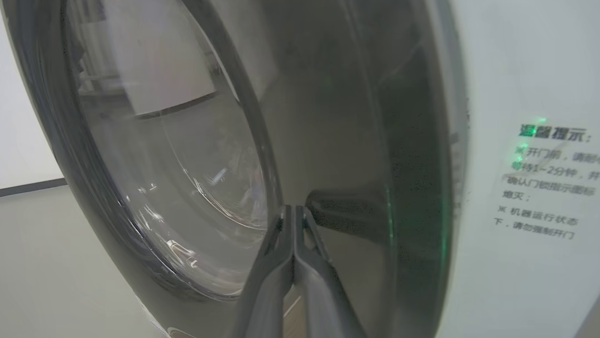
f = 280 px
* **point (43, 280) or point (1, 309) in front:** Point (1, 309).
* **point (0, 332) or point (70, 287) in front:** Point (0, 332).
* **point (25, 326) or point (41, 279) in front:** Point (25, 326).
